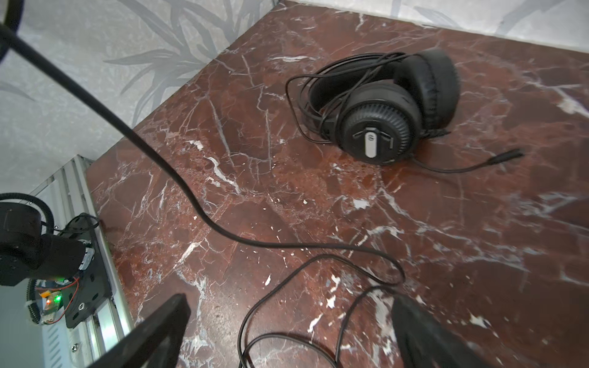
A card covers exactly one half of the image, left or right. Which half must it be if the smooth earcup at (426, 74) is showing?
Left
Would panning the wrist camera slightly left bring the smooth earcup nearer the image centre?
No
